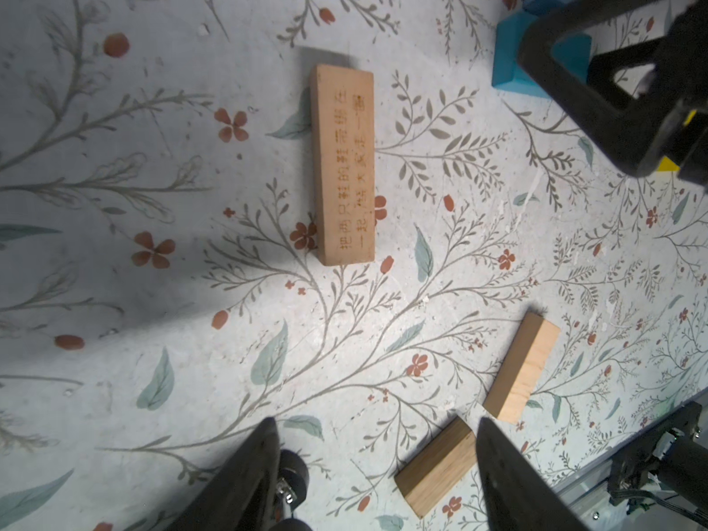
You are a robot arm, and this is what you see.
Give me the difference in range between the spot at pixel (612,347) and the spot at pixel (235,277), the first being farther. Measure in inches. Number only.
5.4
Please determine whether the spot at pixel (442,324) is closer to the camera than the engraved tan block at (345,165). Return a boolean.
False
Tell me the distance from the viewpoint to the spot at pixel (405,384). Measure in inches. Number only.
7.1
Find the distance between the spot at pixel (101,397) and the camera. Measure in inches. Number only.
4.9
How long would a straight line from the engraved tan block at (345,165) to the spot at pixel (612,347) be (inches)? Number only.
12.3
